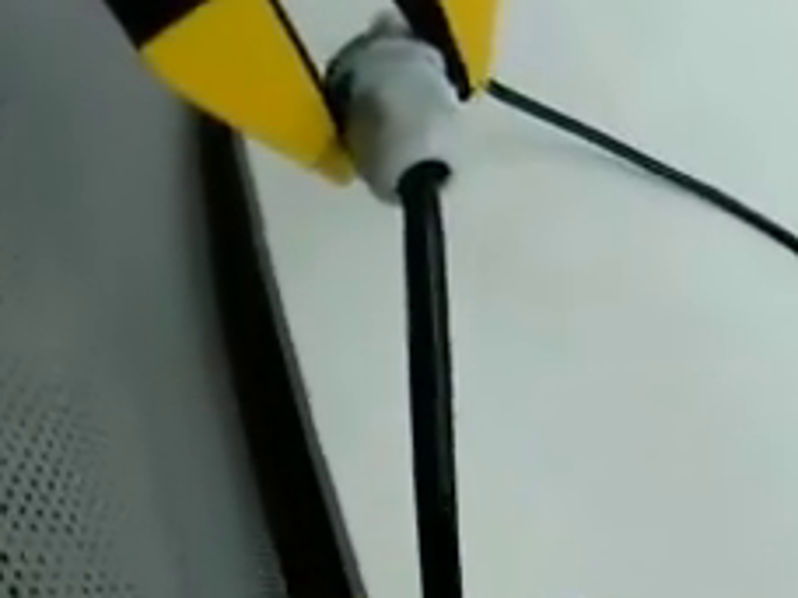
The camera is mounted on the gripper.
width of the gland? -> A gripper closing on the gland needs an opening of about 2.1 centimetres.
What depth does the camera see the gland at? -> From the look of it, the gland is 11.0 centimetres from the camera.
